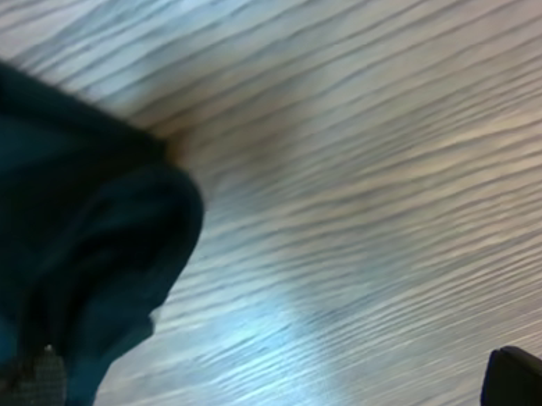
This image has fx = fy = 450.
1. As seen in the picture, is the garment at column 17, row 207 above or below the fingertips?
In the picture, the garment at column 17, row 207 is above the fingertips.
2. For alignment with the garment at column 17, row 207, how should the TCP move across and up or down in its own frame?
Move 5.1 in to the left and 1.0 in down.
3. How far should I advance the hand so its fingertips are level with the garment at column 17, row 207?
The garment at column 17, row 207 is 5.2 in ahead.
